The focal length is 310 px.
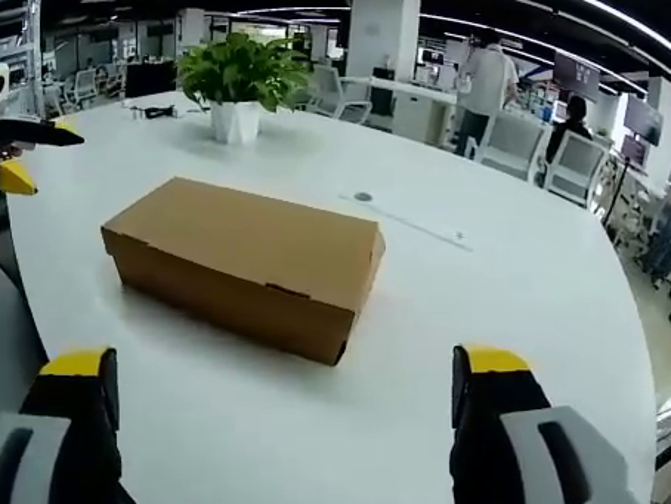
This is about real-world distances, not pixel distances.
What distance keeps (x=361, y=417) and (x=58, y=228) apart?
568mm

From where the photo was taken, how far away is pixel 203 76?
0.688 meters

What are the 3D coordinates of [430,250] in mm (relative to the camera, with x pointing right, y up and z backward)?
(162, 0, -513)

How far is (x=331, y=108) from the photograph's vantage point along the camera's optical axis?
307.9 cm

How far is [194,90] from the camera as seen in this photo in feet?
2.405

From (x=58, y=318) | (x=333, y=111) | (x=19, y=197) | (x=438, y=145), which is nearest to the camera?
(x=58, y=318)

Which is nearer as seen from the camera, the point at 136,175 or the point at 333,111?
the point at 136,175

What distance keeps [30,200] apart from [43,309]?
0.406 m

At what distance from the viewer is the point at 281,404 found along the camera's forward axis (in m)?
0.268

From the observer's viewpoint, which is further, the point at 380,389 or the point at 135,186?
the point at 135,186

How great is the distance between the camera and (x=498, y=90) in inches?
81.33

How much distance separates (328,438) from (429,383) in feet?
0.404

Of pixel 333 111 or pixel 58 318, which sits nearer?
pixel 58 318

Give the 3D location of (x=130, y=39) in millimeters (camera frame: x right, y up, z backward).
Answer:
(-4247, 4531, -4421)

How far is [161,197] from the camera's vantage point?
0.356 meters

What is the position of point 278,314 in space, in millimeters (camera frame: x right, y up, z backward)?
(-51, -58, -282)

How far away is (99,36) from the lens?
3.896 metres

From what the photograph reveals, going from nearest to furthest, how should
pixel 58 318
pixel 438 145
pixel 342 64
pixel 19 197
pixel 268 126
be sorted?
pixel 58 318 → pixel 19 197 → pixel 268 126 → pixel 438 145 → pixel 342 64

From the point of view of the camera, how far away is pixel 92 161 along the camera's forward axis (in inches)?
25.07

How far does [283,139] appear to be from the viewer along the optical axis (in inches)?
35.46

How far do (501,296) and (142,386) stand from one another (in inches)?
19.13

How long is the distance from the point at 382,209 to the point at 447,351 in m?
0.332

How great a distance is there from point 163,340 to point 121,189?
0.424 m
